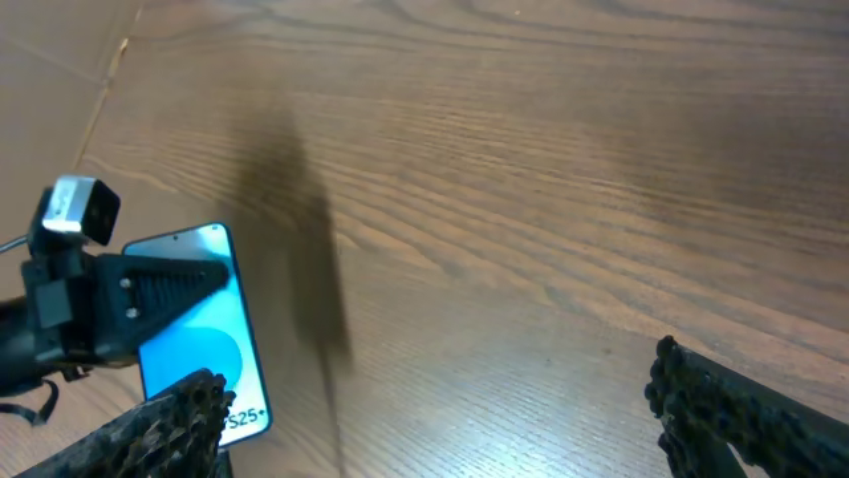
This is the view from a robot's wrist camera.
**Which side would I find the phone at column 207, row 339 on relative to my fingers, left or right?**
The phone at column 207, row 339? left.

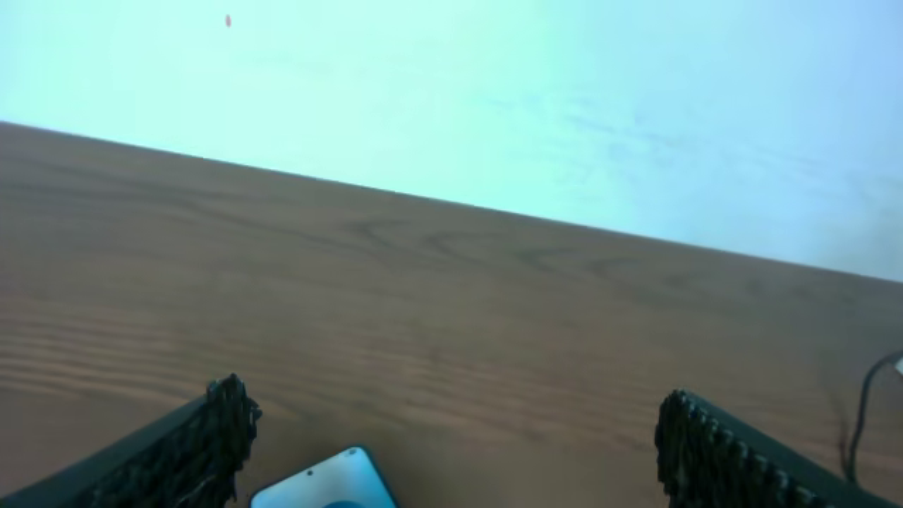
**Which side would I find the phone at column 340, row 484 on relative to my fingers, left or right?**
The phone at column 340, row 484? left.

